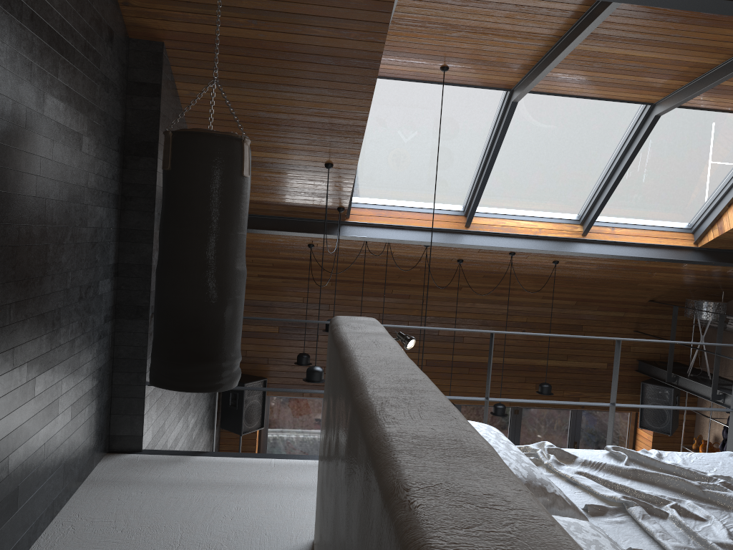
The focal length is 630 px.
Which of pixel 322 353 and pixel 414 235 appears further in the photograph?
pixel 322 353

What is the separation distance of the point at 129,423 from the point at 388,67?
3.35 meters

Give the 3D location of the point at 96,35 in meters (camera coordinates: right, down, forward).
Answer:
(-1.41, -1.24, 3.31)

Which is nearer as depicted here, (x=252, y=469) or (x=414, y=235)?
(x=252, y=469)

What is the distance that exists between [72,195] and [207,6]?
55.2 inches

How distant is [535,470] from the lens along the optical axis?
80.7 inches

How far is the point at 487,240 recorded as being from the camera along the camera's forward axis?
6.80 meters

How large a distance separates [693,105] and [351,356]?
5007 millimetres

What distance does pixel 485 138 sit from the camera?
6095 millimetres

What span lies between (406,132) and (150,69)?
8.78 ft

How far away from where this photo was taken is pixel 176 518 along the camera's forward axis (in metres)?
3.22

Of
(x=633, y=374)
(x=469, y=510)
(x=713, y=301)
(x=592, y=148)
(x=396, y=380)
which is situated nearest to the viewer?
(x=469, y=510)

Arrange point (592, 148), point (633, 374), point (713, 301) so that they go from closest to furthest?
point (592, 148) < point (713, 301) < point (633, 374)

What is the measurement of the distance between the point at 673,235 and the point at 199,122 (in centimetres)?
525

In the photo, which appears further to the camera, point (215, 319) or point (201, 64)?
point (201, 64)

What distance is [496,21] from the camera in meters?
4.31

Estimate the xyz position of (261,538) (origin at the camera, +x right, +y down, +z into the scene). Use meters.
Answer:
(-0.51, 1.28, 3.07)

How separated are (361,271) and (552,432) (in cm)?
420

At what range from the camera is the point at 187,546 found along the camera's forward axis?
2951mm

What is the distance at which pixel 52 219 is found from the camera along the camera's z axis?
9.34 ft

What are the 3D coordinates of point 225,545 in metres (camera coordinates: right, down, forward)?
(-0.66, 1.28, 2.98)

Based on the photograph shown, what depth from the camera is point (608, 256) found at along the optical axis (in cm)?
691

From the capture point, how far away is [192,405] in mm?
6155
